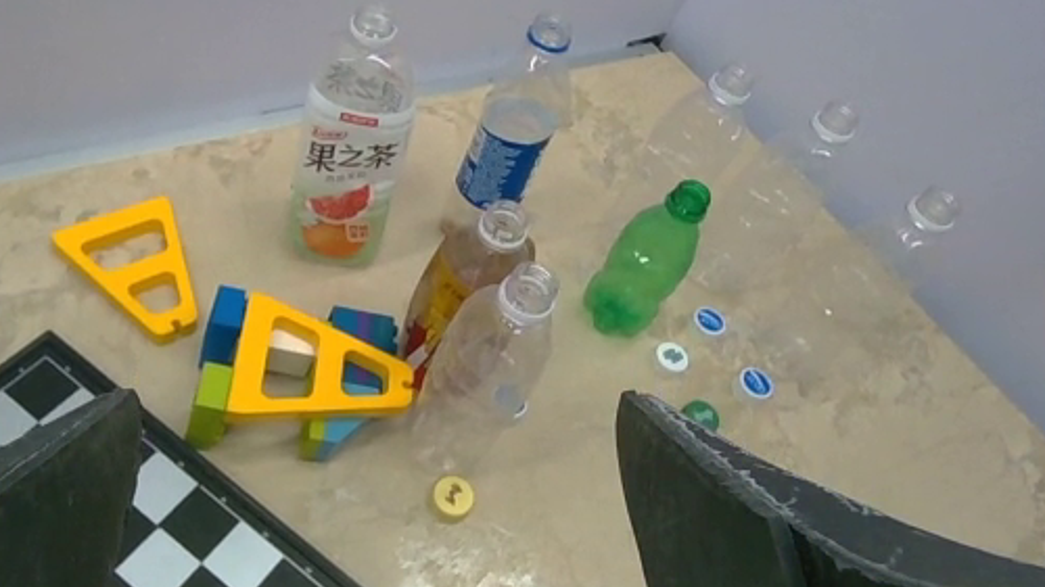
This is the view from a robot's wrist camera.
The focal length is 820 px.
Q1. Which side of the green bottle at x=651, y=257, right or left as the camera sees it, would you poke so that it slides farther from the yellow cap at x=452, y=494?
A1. Left.

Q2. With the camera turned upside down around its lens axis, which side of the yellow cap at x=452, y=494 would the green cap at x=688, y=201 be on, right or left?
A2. Left.

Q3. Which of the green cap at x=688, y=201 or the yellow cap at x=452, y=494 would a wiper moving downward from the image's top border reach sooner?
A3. The green cap.

